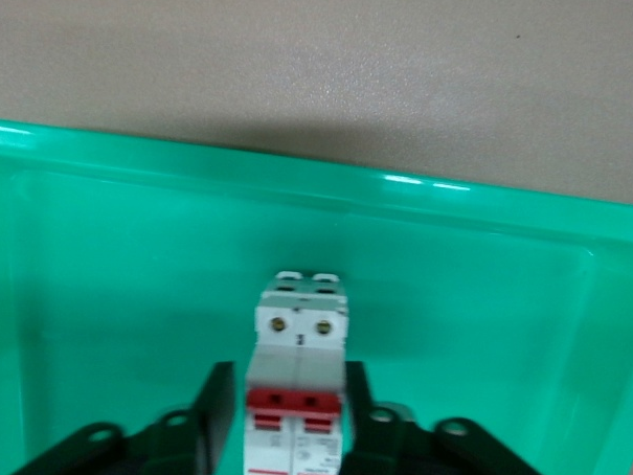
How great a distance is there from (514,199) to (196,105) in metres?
0.14

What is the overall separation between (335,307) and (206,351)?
0.294 ft

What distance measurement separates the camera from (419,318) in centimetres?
20.1

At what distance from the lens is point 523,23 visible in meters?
0.17

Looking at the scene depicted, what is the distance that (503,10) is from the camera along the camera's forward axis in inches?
6.51

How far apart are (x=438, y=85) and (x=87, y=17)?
0.503ft

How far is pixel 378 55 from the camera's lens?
0.17 meters

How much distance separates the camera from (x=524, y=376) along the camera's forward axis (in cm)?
20.6

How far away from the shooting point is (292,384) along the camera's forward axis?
137 mm

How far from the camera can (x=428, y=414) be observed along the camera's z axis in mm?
215

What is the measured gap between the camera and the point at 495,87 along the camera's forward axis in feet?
0.57

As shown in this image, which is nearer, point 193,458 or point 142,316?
point 193,458

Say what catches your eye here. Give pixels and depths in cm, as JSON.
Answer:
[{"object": "breaker", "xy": [296, 339], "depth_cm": 15.4}, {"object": "green tray", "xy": [135, 254], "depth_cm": 19.8}]

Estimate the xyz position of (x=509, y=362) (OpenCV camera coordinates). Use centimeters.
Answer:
(9.8, 6.3, 20.5)

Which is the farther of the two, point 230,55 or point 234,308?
point 234,308

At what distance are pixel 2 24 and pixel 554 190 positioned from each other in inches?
10.00

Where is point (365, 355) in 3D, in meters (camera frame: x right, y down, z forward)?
(0.025, 0.060, 0.207)

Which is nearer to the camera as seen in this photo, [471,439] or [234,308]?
[471,439]
